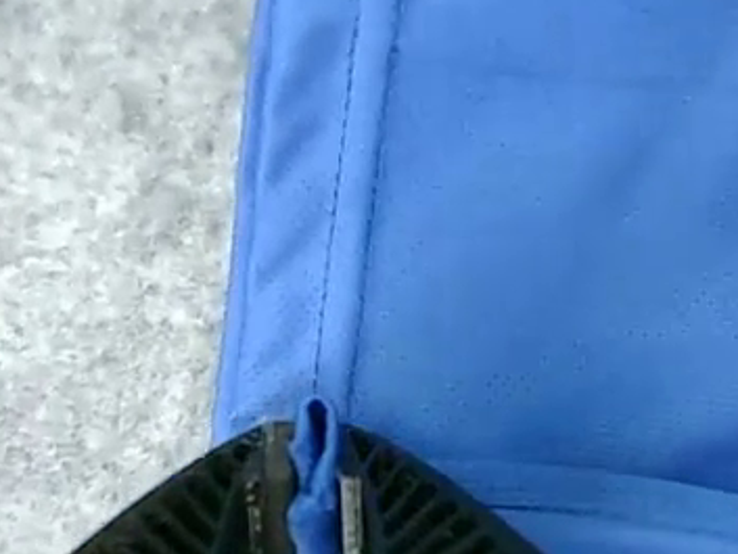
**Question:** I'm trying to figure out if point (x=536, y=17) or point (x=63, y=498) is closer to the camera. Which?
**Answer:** point (x=536, y=17)

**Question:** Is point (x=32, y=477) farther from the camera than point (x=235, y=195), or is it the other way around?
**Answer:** point (x=32, y=477)

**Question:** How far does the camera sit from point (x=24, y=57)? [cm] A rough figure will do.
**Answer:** 15

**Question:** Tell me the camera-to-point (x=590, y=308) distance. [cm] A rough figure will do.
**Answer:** 15

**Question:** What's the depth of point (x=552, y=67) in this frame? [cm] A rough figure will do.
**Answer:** 14

